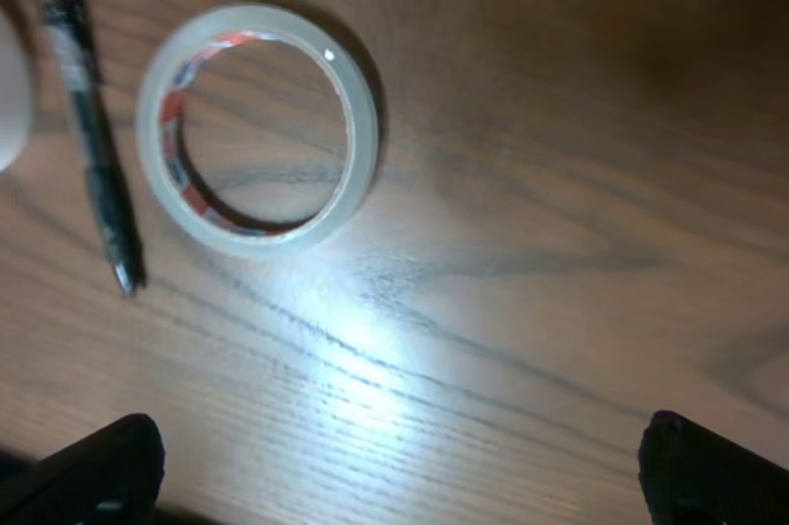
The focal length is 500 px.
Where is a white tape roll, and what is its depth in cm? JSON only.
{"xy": [233, 25], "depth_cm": 17.6}
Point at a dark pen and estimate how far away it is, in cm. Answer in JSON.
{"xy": [107, 180], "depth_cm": 20.6}
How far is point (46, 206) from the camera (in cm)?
21.8
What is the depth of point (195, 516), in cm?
25.8
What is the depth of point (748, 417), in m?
0.199
